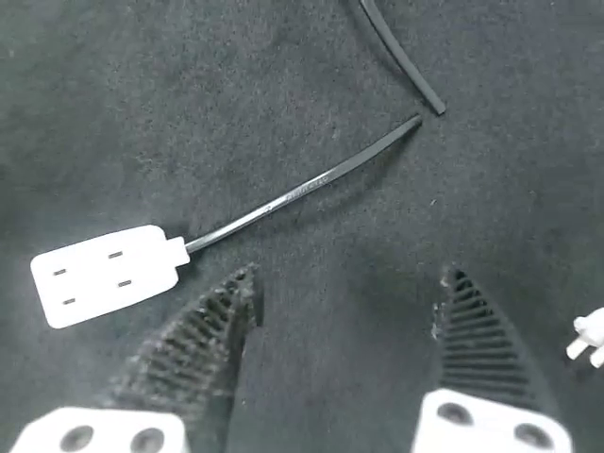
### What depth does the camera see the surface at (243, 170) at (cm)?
About 19.4 cm.

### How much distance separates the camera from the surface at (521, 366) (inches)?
Depth: 3.8 in.

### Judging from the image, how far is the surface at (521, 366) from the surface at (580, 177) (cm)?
I'd say 15.1 cm.

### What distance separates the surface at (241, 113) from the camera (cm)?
Close to 19.6 cm.

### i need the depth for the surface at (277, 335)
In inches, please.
Its depth is about 7.5 in.

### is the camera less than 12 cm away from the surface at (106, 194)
No

